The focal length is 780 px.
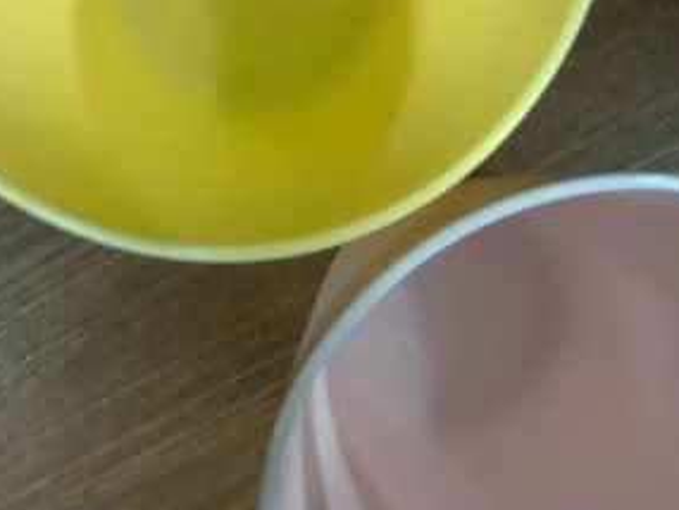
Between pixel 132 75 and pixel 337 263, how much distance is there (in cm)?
5.2

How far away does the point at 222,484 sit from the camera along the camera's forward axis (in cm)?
17.4

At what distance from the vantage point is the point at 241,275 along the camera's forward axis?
0.539 ft

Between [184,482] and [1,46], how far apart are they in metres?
0.11

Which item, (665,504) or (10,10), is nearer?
(10,10)

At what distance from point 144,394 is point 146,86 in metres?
0.07

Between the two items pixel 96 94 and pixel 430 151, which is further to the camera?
pixel 96 94

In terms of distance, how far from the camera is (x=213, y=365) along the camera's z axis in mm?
168

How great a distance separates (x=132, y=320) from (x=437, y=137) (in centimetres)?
9.8

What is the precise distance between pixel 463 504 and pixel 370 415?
28 millimetres

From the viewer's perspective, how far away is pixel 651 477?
0.440 ft

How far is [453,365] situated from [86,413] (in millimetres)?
81

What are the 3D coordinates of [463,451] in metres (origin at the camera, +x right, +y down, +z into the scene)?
(0.027, 0.043, 0.169)

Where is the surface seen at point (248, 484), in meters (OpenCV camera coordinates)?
(-0.020, 0.052, 0.174)

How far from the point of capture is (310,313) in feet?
0.55

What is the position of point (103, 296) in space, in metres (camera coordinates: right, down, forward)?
(-0.049, 0.009, 0.164)

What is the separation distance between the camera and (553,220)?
16.2 cm

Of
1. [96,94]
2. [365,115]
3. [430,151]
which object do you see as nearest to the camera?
[430,151]

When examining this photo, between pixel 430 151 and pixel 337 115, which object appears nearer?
pixel 430 151

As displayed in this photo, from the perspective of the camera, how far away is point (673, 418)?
0.442 feet

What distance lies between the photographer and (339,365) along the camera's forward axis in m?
0.17

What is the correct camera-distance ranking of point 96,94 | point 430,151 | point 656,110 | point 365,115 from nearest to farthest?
point 430,151 → point 96,94 → point 365,115 → point 656,110

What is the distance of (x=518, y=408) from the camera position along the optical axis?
0.567 ft
